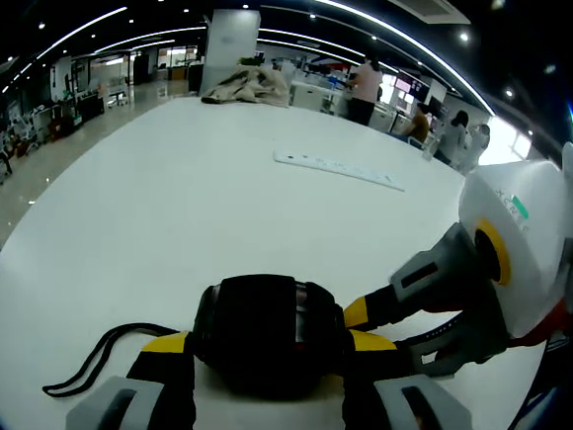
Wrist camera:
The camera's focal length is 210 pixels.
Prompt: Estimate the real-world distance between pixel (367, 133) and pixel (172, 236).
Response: approx. 80.9 centimetres

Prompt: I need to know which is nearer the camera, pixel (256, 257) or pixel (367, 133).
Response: pixel (256, 257)

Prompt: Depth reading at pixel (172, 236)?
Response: approx. 20.0 centimetres

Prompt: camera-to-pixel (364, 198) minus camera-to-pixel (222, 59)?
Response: approx. -344.1 centimetres

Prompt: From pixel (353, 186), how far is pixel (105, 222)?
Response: approx. 39.3 centimetres

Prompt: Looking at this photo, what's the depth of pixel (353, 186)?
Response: approx. 36.8 centimetres

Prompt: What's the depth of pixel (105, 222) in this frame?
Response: approx. 18.8 centimetres

